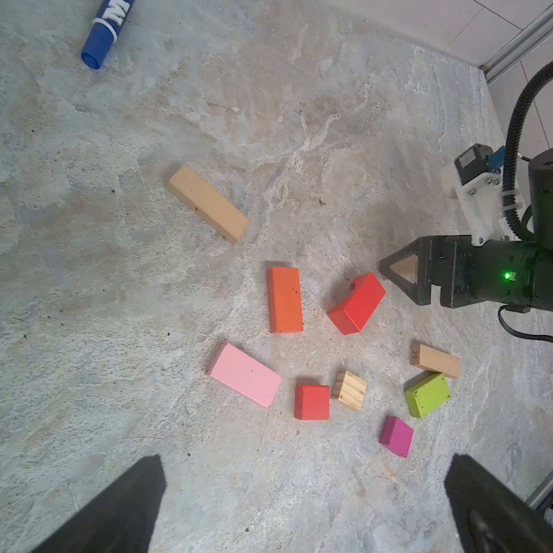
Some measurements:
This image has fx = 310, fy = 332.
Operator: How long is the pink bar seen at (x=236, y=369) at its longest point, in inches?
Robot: 2.4 inches
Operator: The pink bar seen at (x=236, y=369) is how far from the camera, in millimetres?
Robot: 265 millimetres
